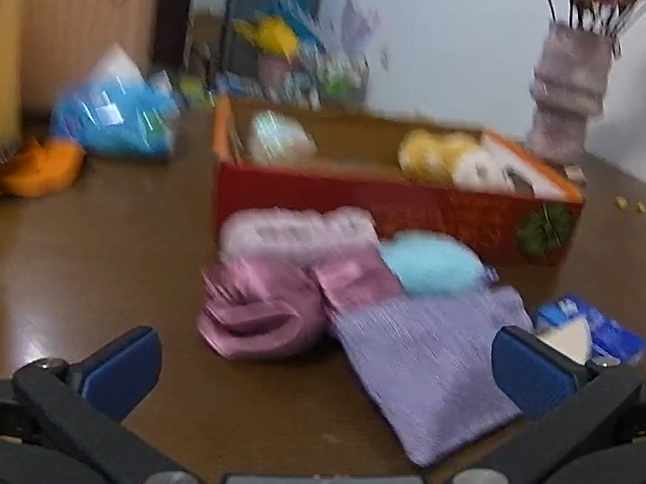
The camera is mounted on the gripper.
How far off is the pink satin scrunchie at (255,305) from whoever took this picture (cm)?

~28.8cm

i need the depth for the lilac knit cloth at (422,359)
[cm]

~26.3cm

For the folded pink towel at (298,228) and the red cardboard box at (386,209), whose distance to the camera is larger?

The red cardboard box

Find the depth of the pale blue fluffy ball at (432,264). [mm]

~364mm

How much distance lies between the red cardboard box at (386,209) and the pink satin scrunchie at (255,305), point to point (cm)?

~15.9cm

